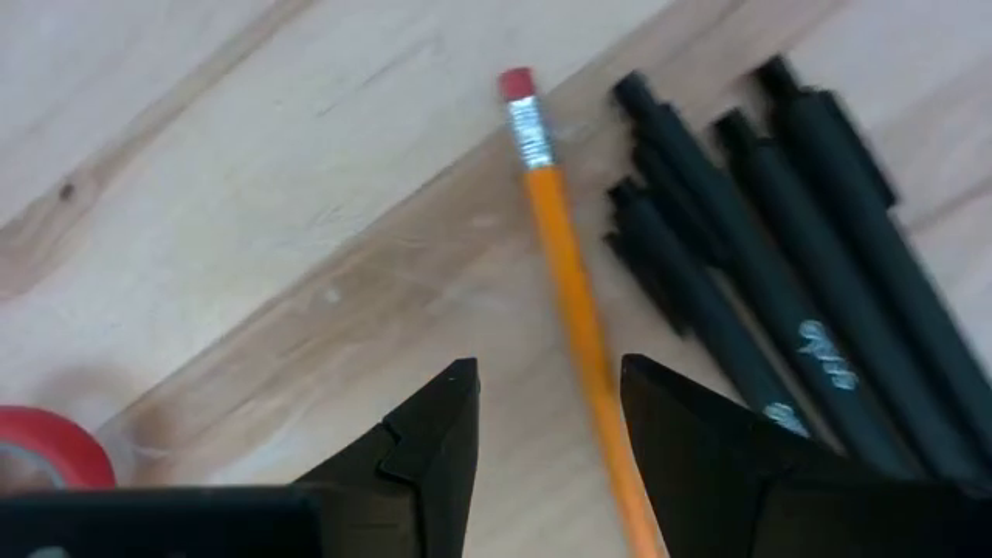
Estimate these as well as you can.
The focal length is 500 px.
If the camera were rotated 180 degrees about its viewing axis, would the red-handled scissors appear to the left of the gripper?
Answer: No.
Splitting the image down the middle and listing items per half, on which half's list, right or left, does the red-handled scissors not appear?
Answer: Right.
